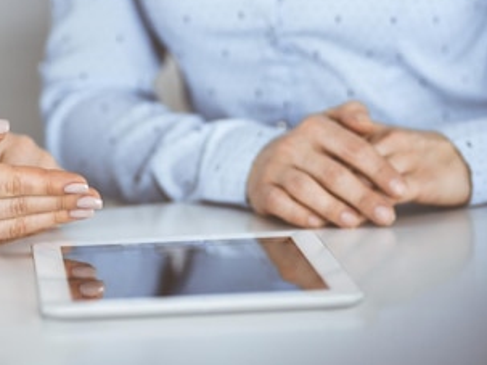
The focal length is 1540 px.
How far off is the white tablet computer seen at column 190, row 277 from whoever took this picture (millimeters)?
Close to 1069 mm.
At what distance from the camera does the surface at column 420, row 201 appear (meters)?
1.305 m or so.
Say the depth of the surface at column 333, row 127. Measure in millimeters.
It's about 1313 mm away.
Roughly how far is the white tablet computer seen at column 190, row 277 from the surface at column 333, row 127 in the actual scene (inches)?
~11.6 in
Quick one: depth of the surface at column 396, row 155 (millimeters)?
The depth is 1307 mm.
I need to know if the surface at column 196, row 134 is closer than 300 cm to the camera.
yep
